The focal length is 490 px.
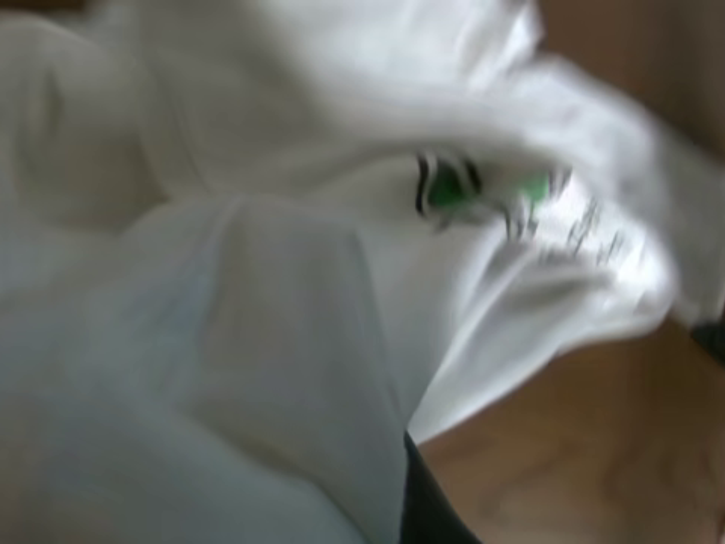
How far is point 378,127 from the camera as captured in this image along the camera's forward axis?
27.6 centimetres

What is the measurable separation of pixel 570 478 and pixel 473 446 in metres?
0.115

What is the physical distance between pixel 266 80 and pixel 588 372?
32.3 cm

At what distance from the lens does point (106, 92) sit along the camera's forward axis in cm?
21.1

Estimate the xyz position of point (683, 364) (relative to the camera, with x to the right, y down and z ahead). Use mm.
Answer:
(309, 89, 471)

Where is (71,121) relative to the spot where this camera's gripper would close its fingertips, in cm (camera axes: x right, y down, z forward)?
(-12.1, -9.8, 11.0)

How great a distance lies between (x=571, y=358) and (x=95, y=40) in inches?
14.42

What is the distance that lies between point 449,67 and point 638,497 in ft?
1.328

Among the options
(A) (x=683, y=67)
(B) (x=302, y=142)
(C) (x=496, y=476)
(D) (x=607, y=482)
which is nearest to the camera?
(B) (x=302, y=142)

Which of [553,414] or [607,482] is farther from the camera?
[607,482]

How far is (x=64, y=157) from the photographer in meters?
0.204

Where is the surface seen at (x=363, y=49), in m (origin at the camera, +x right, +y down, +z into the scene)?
(0.000, -0.123, 0.270)

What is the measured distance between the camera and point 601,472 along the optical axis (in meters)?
0.406

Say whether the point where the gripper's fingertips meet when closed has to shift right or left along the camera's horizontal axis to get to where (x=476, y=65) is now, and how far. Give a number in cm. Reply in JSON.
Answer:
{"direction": "right", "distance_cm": 7.4}

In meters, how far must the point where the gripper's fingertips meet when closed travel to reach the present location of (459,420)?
0.220

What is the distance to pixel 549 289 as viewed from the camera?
0.326 m

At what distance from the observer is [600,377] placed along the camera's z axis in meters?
0.400

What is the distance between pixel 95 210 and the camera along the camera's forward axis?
0.209 meters

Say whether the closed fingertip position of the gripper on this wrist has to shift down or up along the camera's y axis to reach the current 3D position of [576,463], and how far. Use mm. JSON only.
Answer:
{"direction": "down", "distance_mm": 118}

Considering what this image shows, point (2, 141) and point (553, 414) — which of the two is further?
point (553, 414)

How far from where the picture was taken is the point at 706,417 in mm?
498

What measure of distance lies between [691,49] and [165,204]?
1.623 feet

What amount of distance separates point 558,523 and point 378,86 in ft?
1.137

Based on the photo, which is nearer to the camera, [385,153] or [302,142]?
[302,142]

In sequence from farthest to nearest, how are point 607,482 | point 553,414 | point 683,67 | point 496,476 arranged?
point 683,67
point 607,482
point 553,414
point 496,476

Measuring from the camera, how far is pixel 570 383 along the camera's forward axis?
0.380 meters

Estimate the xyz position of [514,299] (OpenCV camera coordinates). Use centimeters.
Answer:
(9.6, 1.8, 31.1)
